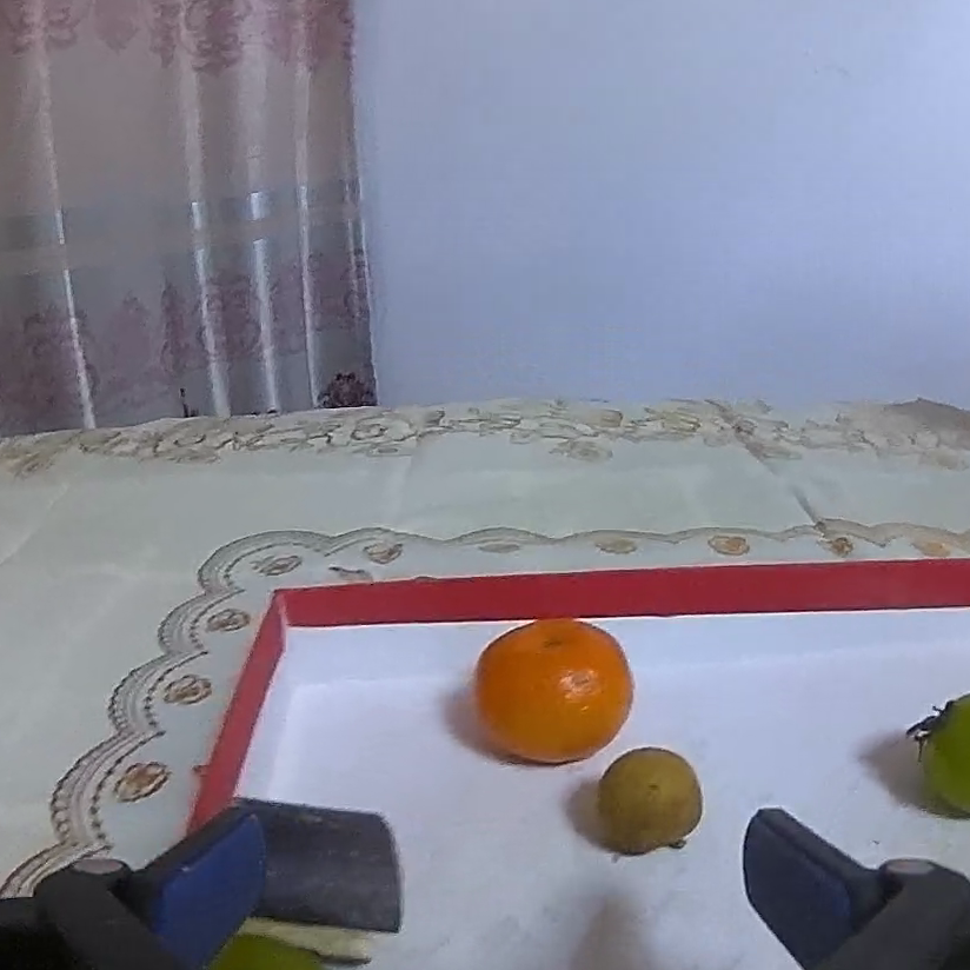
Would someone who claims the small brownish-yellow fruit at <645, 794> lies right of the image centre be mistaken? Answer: No.
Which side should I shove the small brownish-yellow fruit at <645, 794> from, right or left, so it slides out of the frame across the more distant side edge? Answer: Right.
